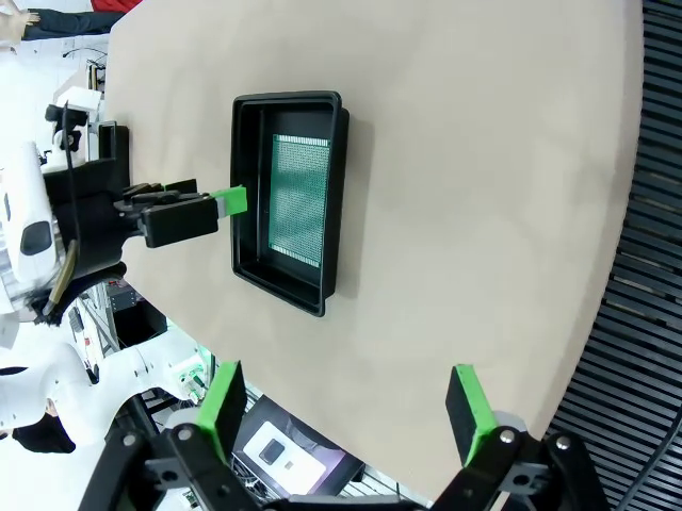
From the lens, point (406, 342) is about thirty-two centimetres away.
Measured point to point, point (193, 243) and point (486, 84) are forty-four centimetres apart.
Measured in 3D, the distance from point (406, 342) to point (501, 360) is nine centimetres.
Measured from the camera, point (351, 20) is twenty-eight centimetres away.
